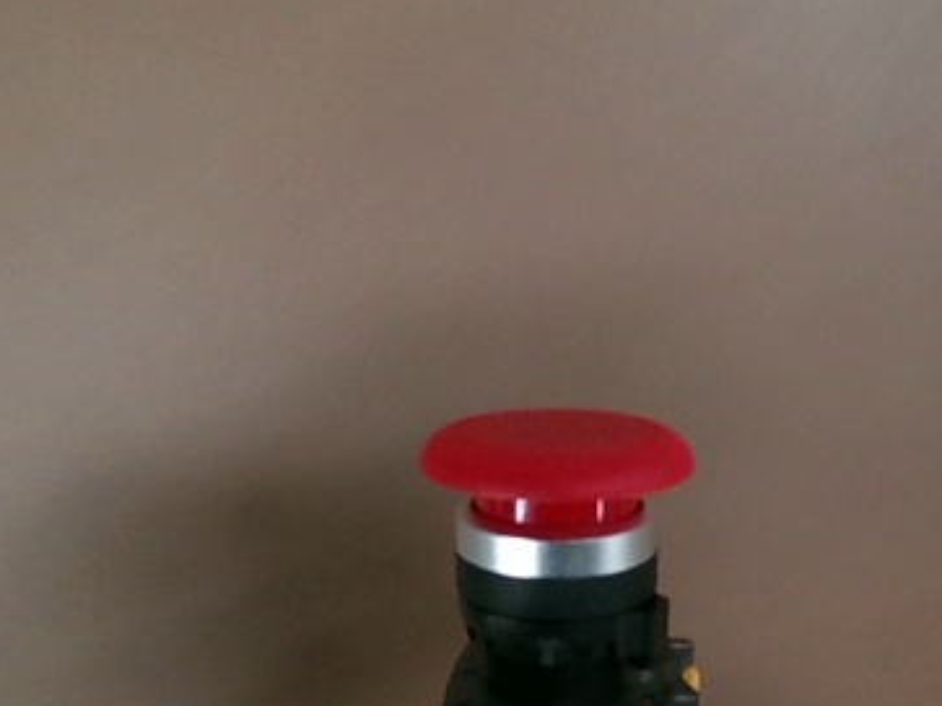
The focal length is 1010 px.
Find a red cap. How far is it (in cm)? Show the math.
Position in the image: (546, 473)
Opposite edges: (426, 473), (691, 473)
Size in pixels = 691 - 426 = 265 px
Actual size ≈ 3.9 cm
Depth = focal length * actual size / size in pixels = 1010 * 3.9 / 265 = 14.9 cm
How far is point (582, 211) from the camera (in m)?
0.376
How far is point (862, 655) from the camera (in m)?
0.425
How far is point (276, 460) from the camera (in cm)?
40.5
